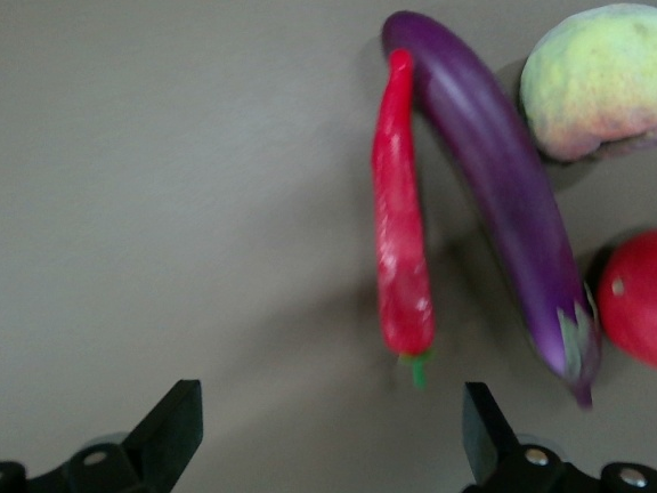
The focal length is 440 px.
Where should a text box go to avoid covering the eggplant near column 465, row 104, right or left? Left.
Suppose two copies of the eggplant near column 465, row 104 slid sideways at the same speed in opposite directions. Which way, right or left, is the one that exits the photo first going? Right.
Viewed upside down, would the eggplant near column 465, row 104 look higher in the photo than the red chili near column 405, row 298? No.
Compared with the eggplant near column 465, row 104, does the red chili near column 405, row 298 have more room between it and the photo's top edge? Yes.
